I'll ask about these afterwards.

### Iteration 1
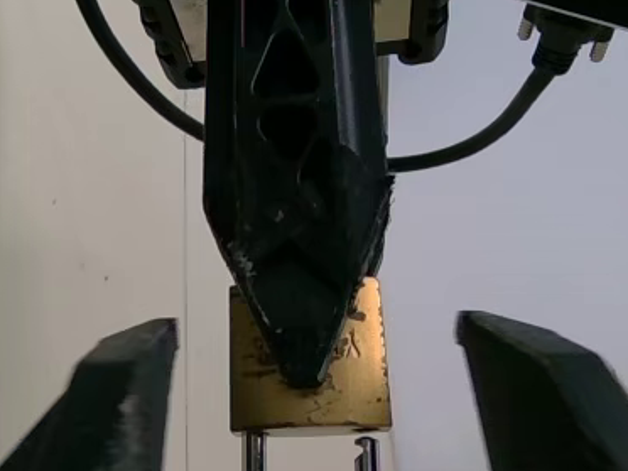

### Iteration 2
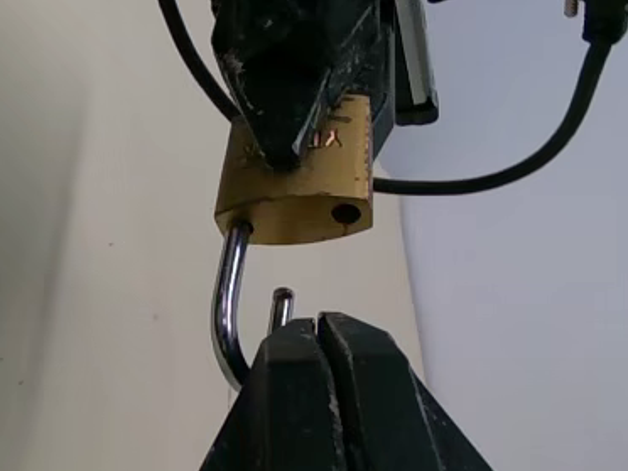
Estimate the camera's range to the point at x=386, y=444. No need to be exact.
0.06 m
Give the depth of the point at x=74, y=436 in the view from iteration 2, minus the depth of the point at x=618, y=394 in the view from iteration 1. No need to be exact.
0.18 m
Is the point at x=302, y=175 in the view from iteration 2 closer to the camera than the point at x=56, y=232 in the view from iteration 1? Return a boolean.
true
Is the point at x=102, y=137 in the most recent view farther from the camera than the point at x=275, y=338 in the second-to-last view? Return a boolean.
true
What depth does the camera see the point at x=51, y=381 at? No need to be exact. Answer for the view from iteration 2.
0.26 m
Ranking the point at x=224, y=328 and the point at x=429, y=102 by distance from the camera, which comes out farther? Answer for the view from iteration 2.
the point at x=429, y=102
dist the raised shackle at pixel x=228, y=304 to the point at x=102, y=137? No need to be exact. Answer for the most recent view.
0.27 m
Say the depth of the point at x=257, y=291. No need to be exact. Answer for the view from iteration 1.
0.10 m
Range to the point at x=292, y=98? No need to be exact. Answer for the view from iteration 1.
0.10 m
